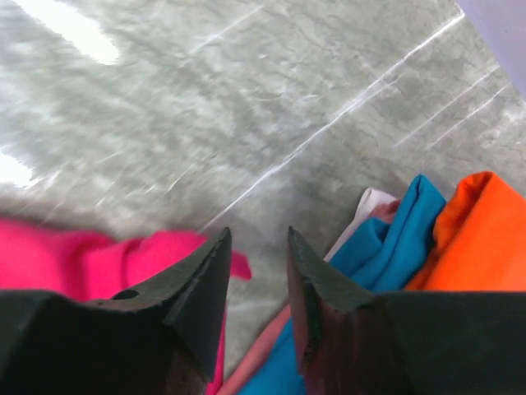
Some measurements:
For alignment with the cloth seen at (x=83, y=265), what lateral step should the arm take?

Should be 87 mm left.

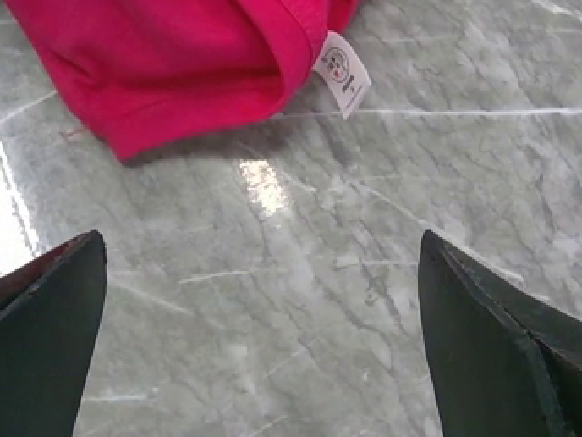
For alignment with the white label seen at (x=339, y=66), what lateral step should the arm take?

Should be 29 mm right.

